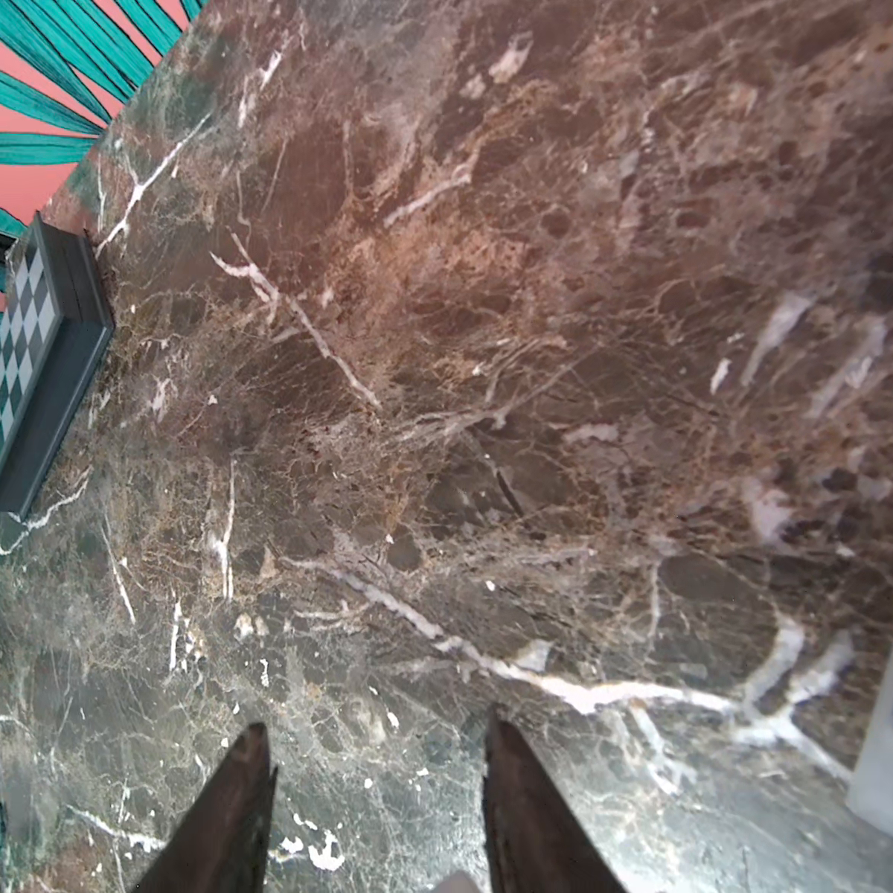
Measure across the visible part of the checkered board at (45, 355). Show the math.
Real span: about 25.1 cm
Opposite edges: (6, 510), (76, 235)
Apparent span = sqrt((76 - 6)^2 + (510 - 235)^2) = 284 px
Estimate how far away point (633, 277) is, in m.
0.150
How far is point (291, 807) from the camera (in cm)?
22.9
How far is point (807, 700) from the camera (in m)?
0.119
